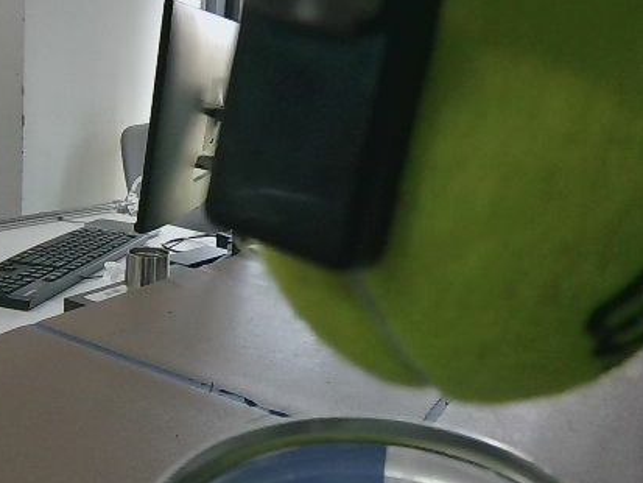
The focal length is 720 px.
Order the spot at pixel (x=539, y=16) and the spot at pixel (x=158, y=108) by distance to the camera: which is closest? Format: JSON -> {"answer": "spot at pixel (x=539, y=16)"}
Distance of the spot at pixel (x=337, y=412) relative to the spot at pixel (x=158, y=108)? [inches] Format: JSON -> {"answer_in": 21}
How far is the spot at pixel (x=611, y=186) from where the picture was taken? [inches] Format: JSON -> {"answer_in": 4}
